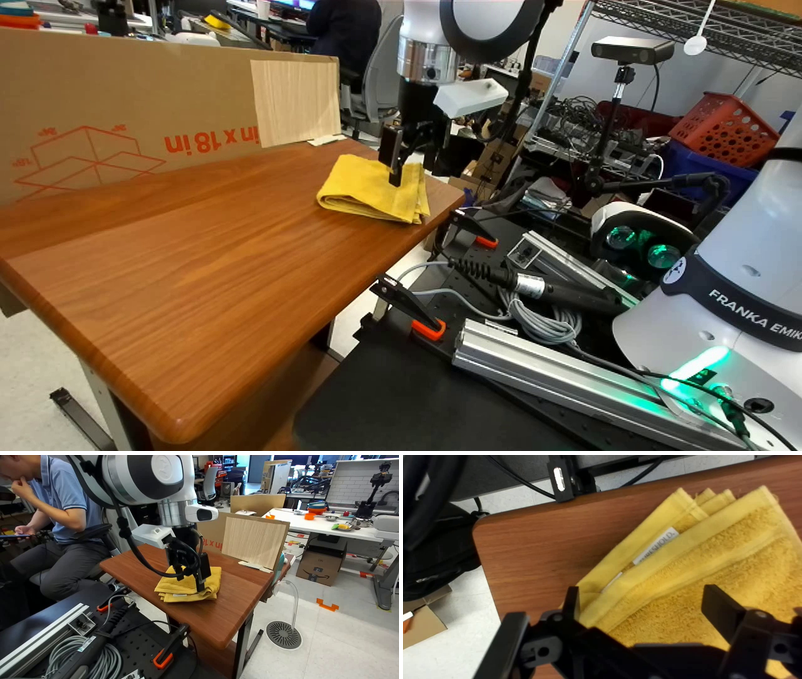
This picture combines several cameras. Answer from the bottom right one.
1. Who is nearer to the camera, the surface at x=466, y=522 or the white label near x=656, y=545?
the white label near x=656, y=545
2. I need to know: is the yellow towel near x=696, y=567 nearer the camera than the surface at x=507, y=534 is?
yes
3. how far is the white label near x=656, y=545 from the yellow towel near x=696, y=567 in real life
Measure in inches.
1.3 in
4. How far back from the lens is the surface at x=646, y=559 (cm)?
17.6 cm
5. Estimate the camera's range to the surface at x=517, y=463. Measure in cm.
23.1 cm
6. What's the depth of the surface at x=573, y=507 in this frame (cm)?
19.2 cm
